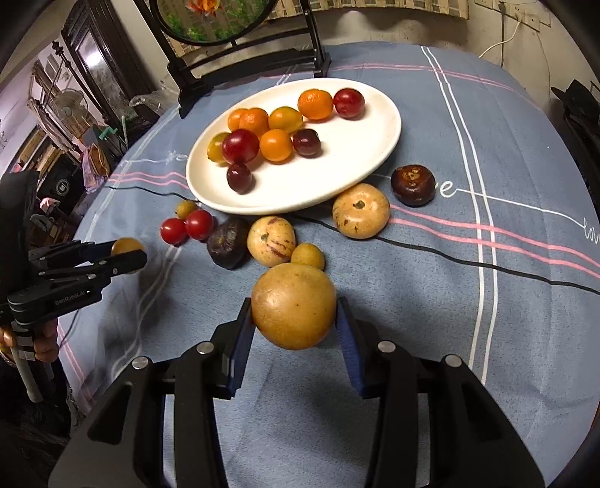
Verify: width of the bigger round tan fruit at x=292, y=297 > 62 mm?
no
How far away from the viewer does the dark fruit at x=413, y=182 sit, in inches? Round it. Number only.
7
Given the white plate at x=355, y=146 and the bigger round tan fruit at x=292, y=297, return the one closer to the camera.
bigger round tan fruit
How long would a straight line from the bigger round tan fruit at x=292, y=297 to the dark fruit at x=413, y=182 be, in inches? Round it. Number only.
6
